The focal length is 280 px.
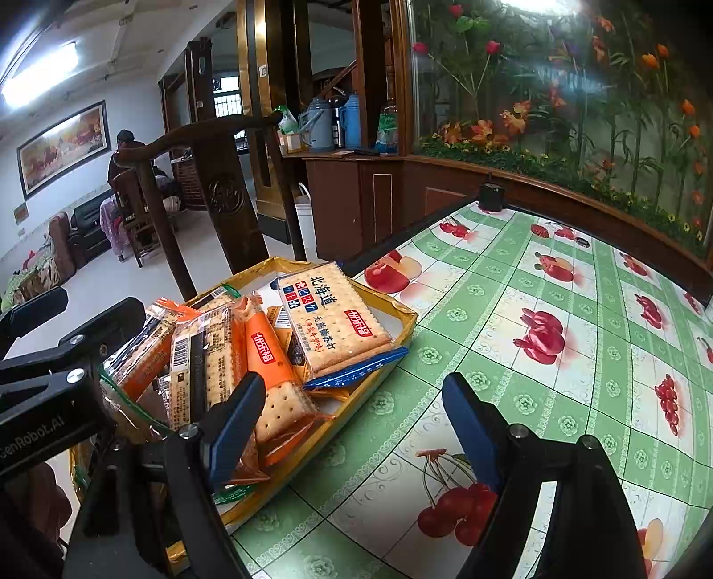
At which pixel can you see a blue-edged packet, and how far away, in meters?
[334,319], 0.187 meters

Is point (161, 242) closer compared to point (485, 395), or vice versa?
point (485, 395)

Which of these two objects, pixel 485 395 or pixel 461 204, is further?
pixel 461 204

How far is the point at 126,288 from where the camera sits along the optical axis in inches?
71.53

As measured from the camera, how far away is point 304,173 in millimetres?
1839

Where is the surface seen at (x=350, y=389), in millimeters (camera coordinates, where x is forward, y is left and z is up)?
(169, 2, -57)

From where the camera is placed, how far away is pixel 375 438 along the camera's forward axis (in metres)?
0.180

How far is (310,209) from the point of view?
5.844ft

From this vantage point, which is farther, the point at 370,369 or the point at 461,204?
the point at 461,204

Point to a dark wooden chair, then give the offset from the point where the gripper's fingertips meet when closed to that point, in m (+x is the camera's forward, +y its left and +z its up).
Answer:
(210, 178), offset (0.375, 0.318, 0.307)

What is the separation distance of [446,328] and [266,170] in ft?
6.750

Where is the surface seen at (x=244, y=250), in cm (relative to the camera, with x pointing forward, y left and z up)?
(61.1, 25.9, 12.1)

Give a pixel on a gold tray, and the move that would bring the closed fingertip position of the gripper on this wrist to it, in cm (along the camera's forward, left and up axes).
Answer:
(408, 319), offset (9.3, -4.4, 2.2)

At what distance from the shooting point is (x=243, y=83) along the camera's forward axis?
1.507 metres

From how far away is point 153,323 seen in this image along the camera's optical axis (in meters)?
0.179

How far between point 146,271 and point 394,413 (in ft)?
8.862

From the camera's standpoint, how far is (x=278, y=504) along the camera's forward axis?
139mm

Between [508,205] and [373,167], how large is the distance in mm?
920

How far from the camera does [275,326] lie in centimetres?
21.2

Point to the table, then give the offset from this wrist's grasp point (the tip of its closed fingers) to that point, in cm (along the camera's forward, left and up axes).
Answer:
(557,356), offset (8.7, -20.4, -2.0)

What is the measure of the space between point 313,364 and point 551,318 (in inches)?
10.82
